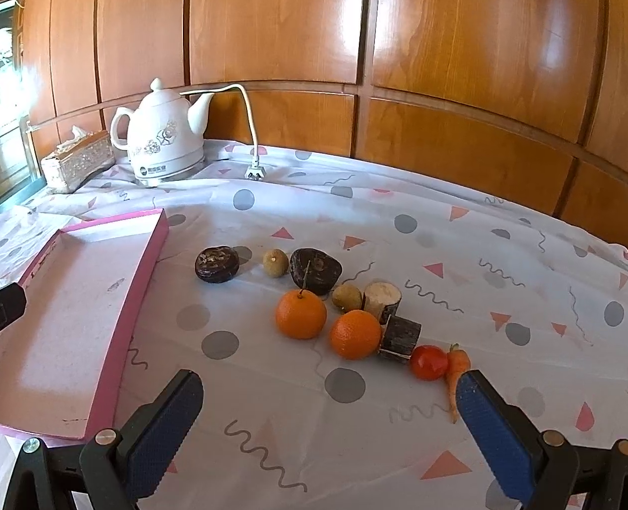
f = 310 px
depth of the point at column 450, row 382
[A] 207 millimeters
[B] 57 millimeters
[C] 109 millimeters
[A] 207 millimeters
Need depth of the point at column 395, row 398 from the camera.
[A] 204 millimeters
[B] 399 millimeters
[A] 204 millimeters
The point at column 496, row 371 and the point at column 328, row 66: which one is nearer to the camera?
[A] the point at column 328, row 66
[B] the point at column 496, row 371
[B] the point at column 496, row 371
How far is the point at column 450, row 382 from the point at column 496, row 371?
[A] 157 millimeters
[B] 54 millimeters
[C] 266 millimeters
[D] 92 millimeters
[B] 54 millimeters
